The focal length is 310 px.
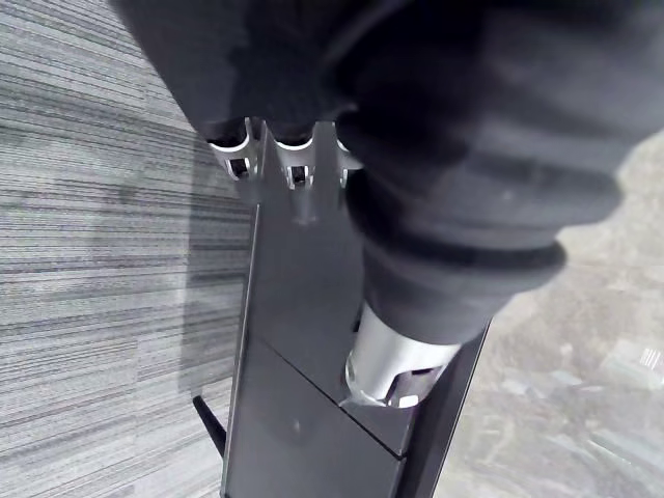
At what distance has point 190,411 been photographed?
31.86 inches

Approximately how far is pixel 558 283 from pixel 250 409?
48.2 centimetres

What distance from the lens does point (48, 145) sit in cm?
46.7

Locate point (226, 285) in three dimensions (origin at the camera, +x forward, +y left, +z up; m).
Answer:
(0.764, 0.278, -0.061)

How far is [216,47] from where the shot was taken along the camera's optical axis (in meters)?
0.06

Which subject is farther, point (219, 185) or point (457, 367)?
point (219, 185)

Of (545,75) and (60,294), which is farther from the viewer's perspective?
(60,294)

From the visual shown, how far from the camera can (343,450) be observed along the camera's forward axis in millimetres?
364

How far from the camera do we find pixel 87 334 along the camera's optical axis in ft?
1.93

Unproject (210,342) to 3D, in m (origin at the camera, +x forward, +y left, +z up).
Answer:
(0.786, 0.328, -0.206)

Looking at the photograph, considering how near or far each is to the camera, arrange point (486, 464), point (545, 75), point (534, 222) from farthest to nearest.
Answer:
point (486, 464) → point (534, 222) → point (545, 75)

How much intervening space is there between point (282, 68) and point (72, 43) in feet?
2.00

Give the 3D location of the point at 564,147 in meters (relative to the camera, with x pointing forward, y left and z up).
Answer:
(0.051, -0.037, 0.019)

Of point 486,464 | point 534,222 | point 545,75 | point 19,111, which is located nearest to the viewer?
point 545,75

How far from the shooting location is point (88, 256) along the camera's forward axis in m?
0.55

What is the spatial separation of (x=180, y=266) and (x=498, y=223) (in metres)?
0.71

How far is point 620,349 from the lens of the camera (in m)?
0.19

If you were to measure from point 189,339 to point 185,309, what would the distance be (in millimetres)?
82

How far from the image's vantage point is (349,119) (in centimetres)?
6.7

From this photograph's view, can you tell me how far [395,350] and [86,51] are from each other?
64.2 centimetres

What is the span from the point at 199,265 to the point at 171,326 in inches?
5.98

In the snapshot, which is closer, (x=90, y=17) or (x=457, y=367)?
(x=457, y=367)

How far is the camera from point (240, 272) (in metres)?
0.78
